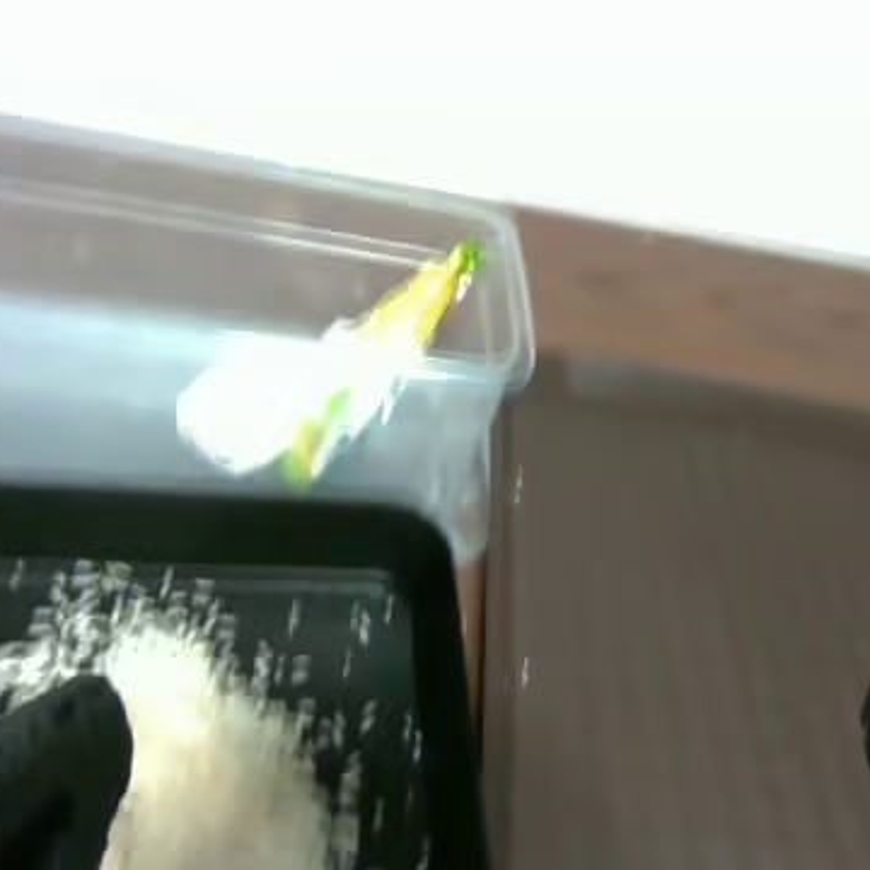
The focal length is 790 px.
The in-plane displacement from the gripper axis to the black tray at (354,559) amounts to 0.055 meters left and 0.111 meters down.
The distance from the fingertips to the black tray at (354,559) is 0.227 meters.
